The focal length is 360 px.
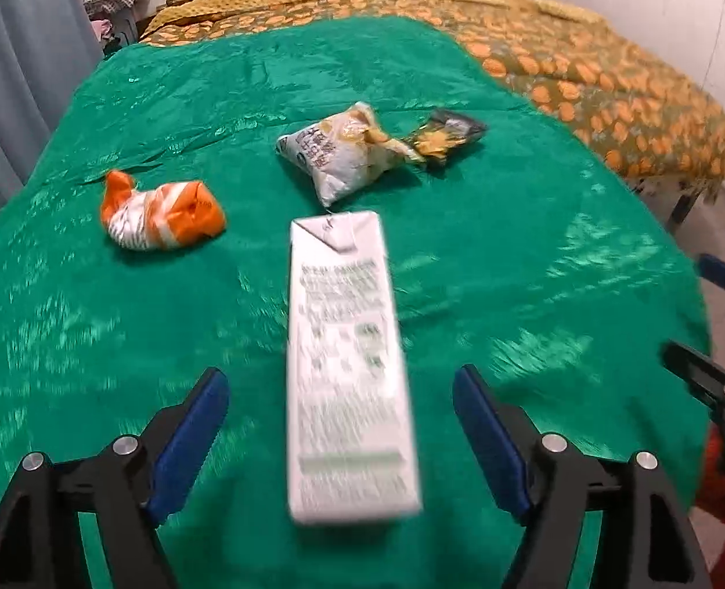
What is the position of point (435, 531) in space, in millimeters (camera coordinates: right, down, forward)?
(32, 99, 123)

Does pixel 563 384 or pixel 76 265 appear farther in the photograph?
pixel 76 265

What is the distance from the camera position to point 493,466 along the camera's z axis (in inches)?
3.09

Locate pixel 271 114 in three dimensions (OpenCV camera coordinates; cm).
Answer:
(-9.0, -18.3, 32.0)

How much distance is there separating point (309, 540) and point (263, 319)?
114 mm

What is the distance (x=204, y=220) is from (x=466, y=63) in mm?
451

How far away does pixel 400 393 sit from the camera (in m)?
0.110

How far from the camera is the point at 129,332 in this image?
178 mm

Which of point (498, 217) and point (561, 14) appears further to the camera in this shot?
point (561, 14)

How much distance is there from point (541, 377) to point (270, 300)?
0.151m

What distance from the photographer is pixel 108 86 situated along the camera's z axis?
1.295 feet

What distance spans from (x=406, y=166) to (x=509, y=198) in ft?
0.278

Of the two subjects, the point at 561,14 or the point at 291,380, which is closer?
the point at 291,380

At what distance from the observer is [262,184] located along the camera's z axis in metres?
0.254

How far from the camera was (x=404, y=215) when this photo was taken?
0.234 metres

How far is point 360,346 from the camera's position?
0.391ft

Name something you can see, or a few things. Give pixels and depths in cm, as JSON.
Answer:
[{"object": "green cloth", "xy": [517, 255], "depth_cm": 21.2}, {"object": "dark yellow packet", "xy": [450, 133], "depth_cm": 27.4}, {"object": "pale crumpled snack bag", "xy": [343, 151], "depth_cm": 22.2}]

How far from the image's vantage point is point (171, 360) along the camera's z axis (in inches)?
6.64
